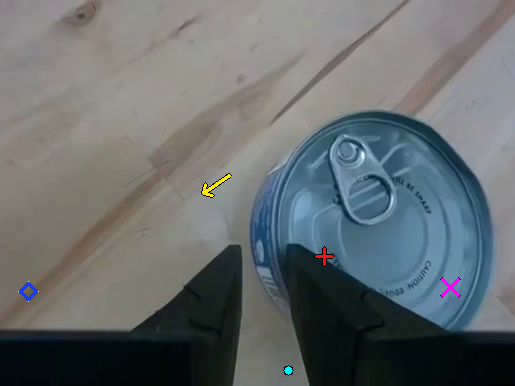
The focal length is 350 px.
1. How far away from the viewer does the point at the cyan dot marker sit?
13.7 cm.
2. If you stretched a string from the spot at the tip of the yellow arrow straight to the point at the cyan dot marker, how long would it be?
7.8 cm.
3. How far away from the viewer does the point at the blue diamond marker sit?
11.6 cm.
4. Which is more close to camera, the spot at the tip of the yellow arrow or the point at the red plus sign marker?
The point at the red plus sign marker.
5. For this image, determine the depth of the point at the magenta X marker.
12.6 cm.
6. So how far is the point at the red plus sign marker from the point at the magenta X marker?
4.7 cm.
